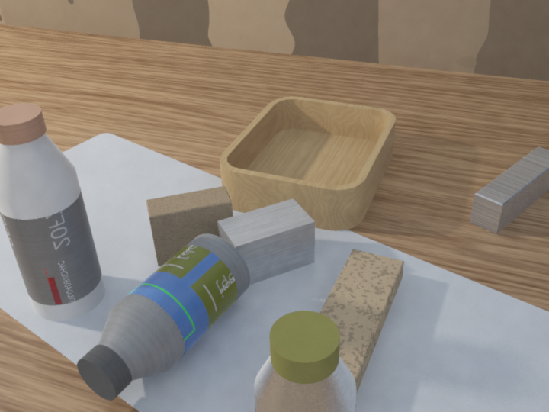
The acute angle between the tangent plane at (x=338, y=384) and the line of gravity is 26 deg.
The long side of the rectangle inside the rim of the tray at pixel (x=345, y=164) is 14.3 centimetres.
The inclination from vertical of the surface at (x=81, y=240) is 0 deg.
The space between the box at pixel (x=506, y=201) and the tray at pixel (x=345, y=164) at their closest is 8.3 centimetres.
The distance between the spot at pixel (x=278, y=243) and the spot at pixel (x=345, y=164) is 16.2 centimetres.
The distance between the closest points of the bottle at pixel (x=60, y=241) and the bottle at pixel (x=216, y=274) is 4.3 centimetres.
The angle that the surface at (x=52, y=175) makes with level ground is 66 deg.
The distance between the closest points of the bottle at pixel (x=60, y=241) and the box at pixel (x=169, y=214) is 4.2 centimetres.
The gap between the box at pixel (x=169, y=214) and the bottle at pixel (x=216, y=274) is 2.4 centimetres.
